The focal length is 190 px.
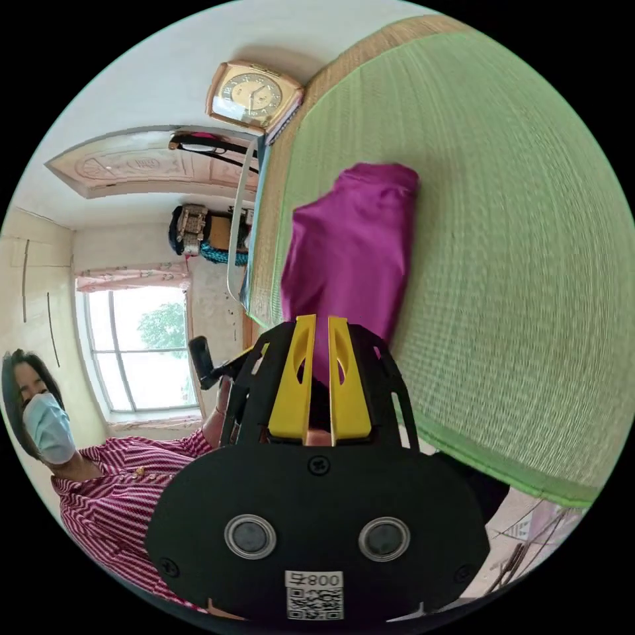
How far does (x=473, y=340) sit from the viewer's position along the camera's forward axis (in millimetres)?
102

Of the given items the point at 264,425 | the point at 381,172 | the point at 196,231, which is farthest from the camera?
the point at 196,231

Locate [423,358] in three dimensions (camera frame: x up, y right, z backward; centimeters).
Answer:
(-2.8, 8.8, -13.5)

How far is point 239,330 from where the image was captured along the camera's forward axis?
2.201 meters

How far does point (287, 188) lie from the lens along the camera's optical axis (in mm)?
361

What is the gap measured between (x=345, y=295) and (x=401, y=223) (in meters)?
0.098

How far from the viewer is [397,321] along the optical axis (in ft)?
0.521

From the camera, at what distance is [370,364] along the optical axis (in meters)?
0.084

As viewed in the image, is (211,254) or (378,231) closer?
(378,231)

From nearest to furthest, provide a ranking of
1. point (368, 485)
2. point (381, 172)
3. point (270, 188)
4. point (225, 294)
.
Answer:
point (368, 485) < point (381, 172) < point (270, 188) < point (225, 294)

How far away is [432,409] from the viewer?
12.3 centimetres

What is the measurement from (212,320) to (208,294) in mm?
307

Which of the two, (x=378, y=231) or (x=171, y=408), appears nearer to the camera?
(x=378, y=231)

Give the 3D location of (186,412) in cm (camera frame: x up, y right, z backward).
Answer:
(-126.3, -184.2, -208.8)

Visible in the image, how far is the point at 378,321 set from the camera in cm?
17.2

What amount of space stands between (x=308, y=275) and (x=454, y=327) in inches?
7.67

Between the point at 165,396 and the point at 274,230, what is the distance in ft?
9.420

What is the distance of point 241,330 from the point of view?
221.4 centimetres

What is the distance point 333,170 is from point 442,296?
0.802 feet

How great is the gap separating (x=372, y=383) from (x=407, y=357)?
0.092 m

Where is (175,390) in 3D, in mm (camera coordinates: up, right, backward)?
(-939, -1974, -2067)

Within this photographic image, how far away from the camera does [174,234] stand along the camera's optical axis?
1.114 m

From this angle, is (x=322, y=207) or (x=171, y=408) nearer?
(x=322, y=207)
